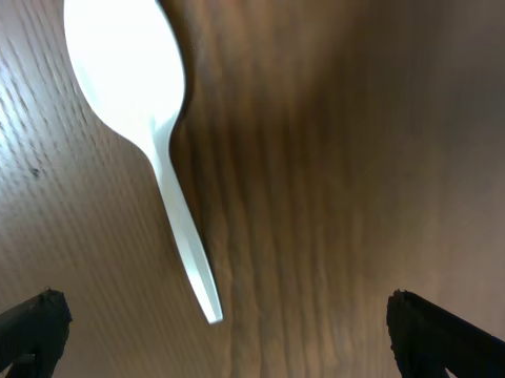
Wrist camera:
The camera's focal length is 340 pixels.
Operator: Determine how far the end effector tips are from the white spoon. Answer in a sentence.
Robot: It measures 10.0 centimetres.
